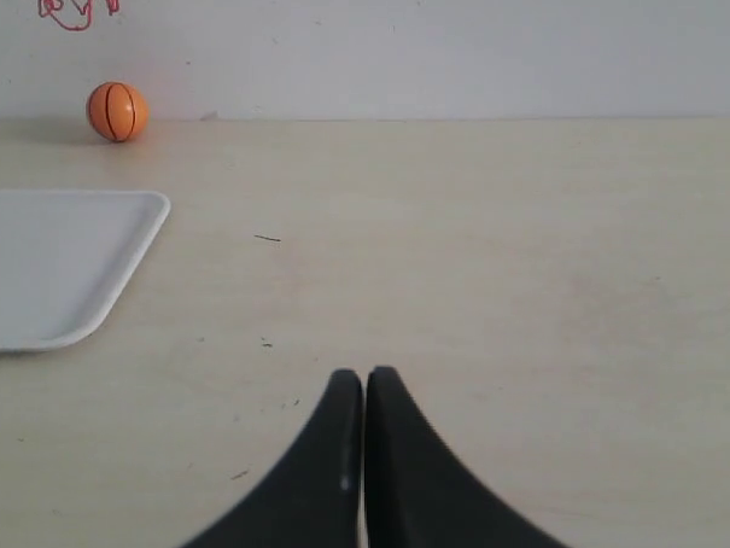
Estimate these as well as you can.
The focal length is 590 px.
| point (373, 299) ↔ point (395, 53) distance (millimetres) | 324 |
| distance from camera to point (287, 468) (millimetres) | 81 |
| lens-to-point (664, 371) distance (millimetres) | 353 |
